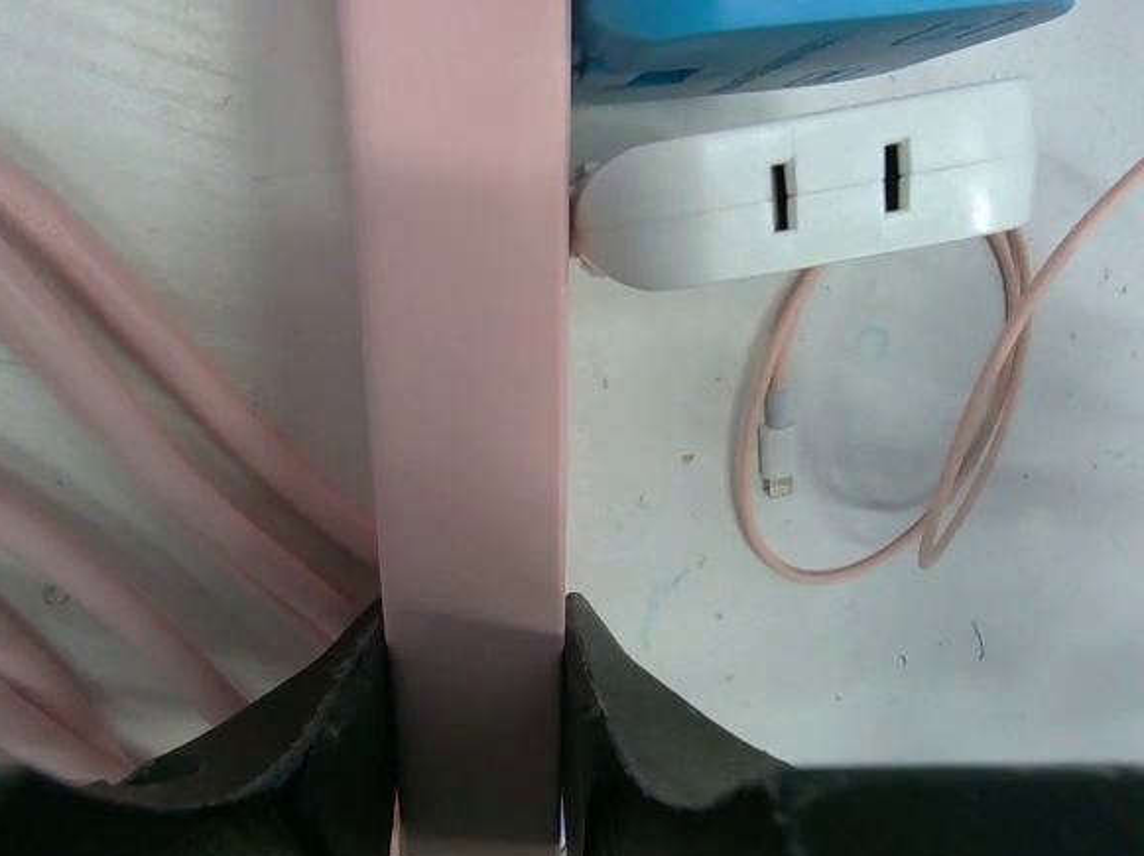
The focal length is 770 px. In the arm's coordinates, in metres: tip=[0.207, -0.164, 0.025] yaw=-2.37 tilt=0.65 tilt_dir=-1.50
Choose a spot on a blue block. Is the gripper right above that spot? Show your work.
Blue block: pixel (642, 50)
Where the gripper would land: (447, 563)
Error right in the image ~ 0.004 m
Error up in the image ~ 0.091 m
Image right, in the arm's axes = (cos(yaw), sin(yaw)) = (cos(-2.37), sin(-2.37)) = (-0.717, -0.697)
Image up, in the arm's axes = (-sin(yaw), cos(yaw)) = (0.697, -0.717)
Move = error right * image right + error up * image up = 0.004 * (-0.717, -0.697) + 0.091 * (0.697, -0.717) = (0.061, -0.068) m
Target = tip + move = (0.207, -0.164) + (0.061, -0.068) = (0.268, -0.232) m
Distance to move = sqrt(0.061**2 + (-0.068)**2) = 0.091 m
Lined up (within 0.02 m)? 0.091 >= 0.02, so no
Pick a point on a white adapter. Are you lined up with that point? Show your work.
White adapter: pixel (914, 172)
Where the gripper would land: (447, 563)
Error right in the image ~ 0.031 m
Error up in the image ~ 0.078 m
Image right, in the arm's axes = (cos(yaw), sin(yaw)) = (cos(-2.37), sin(-2.37)) = (-0.717, -0.697)
Image up, in the arm's axes = (-sin(yaw), cos(yaw)) = (0.697, -0.717)
Move = error right * image right + error up * image up = 0.031 * (-0.717, -0.697) + 0.078 * (0.697, -0.717) = (0.032, -0.078) m
Target = tip + move = (0.207, -0.164) + (0.032, -0.078) = (0.239, -0.242) m
Distance to move = sqrt(0.032**2 + (-0.078)**2) = 0.084 m
Lined up (within 0.02 m)? 0.084 >= 0.02, so no
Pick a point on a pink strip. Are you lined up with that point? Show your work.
Pink strip: pixel (459, 89)
Where the gripper would land: (447, 563)
Error right in the image ~ -0.015 m
Error up in the image ~ 0.086 m
Image right, in the arm's axes = (cos(yaw), sin(yaw)) = (cos(-2.37), sin(-2.37)) = (-0.717, -0.697)
Image up, in the arm's axes = (-sin(yaw), cos(yaw)) = (0.697, -0.717)
Move = error right * image right + error up * image up = -0.015 * (-0.717, -0.697) + 0.086 * (0.697, -0.717) = (0.071, -0.051) m
Target = tip + move = (0.207, -0.164) + (0.071, -0.051) = (0.278, -0.215) m
Distance to move = sqrt(0.071**2 + (-0.051)**2) = 0.087 m
Lined up (within 0.02 m)? 0.087 >= 0.02, so no
